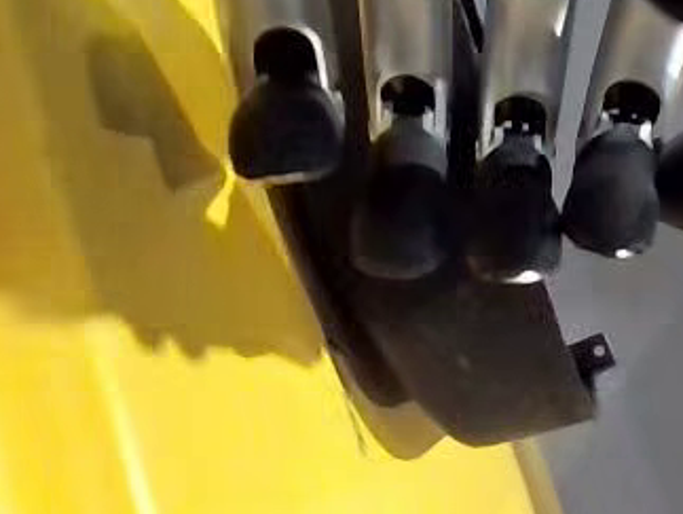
- Depth-wise, which is further back, pixel [430, 163] or pixel [119, 441]?
- Pixel [430, 163].
- does pixel [214, 396] sit closer to the lens than pixel [125, 417] does
True or false?
- False.
- depth from camera for pixel [667, 483]
- 26.2 inches.
- How far away does pixel [409, 9] sit from the point where this was shot?
- 3.7 inches.
- Estimate the distance from the camera to pixel [411, 151].
- 4.2 inches.
- Compute the norm of the vector from pixel [125, 417] to pixel [667, 483].
- 28.8 inches.
